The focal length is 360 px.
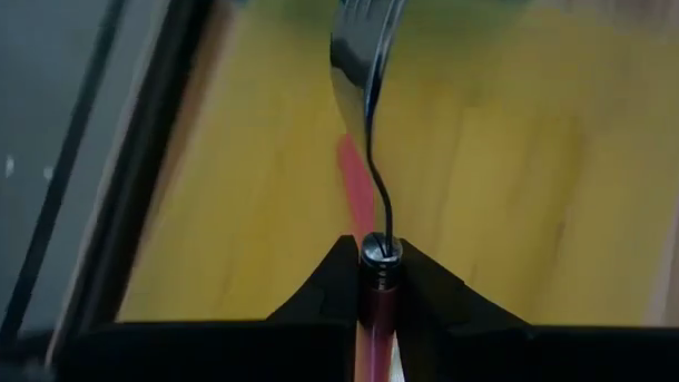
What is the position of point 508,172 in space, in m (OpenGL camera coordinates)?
(0.092, 0.010, -0.194)

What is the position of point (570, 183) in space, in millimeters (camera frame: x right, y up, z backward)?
(123, 4, -187)

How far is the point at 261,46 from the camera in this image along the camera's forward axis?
234 millimetres

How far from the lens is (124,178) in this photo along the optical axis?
224 millimetres

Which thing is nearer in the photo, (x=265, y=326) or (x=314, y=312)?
(x=265, y=326)

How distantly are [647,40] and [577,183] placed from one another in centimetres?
8.8

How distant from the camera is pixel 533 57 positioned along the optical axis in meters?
0.201

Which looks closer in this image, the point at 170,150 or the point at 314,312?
the point at 314,312

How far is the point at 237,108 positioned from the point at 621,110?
22.0 cm

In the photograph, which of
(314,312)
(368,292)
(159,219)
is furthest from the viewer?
(159,219)

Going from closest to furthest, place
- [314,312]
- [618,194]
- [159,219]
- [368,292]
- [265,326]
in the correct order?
1. [265,326]
2. [314,312]
3. [368,292]
4. [618,194]
5. [159,219]

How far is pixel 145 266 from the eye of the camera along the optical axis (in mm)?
224

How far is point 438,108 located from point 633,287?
0.136 m

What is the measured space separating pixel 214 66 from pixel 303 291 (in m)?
0.211

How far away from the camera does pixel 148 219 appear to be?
0.751 feet

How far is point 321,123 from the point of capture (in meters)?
0.219

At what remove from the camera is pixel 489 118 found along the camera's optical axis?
0.658 ft

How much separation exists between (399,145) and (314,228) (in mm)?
69

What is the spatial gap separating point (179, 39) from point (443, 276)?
0.766ft

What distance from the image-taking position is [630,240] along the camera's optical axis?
0.178 m

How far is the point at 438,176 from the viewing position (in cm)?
20.1

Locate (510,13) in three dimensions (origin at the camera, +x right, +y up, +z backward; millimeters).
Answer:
(100, 103, -207)

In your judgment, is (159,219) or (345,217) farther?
(159,219)
